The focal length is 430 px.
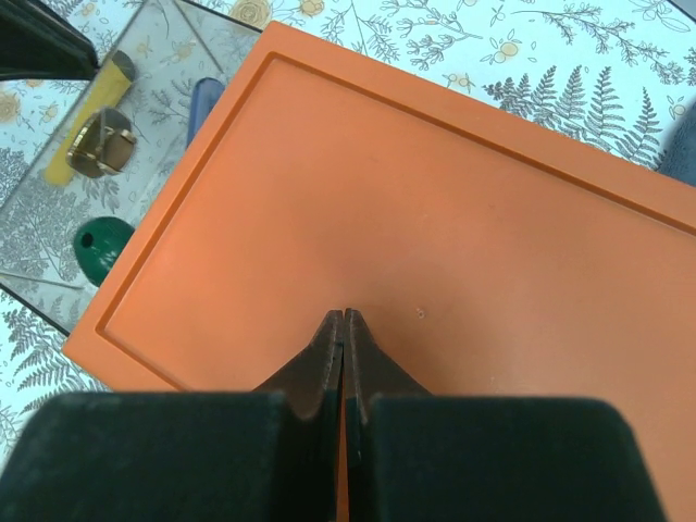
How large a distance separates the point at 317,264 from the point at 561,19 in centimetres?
30.2

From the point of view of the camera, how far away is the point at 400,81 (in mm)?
164

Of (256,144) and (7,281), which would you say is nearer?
(256,144)

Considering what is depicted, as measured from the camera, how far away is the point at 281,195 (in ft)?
0.542

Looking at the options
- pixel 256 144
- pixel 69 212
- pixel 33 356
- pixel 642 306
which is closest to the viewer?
pixel 642 306

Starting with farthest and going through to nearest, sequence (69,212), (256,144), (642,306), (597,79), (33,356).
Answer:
(69,212), (33,356), (597,79), (256,144), (642,306)

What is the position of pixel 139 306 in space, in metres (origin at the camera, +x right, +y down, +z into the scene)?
(-0.081, 0.016, 0.165)

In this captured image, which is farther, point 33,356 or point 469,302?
point 33,356

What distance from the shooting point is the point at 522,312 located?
0.471 feet

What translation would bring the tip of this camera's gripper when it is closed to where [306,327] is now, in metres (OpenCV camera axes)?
(-0.014, 0.003, 0.003)

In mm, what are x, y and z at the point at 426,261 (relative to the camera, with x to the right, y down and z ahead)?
(28, -2, 152)

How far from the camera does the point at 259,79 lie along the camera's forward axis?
0.582ft

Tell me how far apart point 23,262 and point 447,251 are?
363 mm

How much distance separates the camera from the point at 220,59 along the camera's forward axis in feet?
1.184

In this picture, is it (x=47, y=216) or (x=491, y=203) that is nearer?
(x=491, y=203)

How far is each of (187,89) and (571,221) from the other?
0.330 meters

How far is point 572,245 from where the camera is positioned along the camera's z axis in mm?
146

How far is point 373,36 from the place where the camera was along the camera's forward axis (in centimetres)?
34.2

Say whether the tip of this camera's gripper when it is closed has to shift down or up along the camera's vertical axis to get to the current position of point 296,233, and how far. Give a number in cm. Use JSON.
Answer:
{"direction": "up", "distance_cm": 3.1}

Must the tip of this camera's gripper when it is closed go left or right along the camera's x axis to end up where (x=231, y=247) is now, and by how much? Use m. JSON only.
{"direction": "left", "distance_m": 0.044}

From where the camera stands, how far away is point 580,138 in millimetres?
299

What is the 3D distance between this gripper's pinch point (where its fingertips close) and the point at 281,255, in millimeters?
35

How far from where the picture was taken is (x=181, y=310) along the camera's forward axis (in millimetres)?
161

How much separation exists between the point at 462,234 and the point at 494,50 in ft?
0.789

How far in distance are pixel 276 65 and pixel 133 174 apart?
0.228 meters

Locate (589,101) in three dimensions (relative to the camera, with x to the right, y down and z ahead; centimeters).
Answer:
(17.3, -11.8, 30.3)
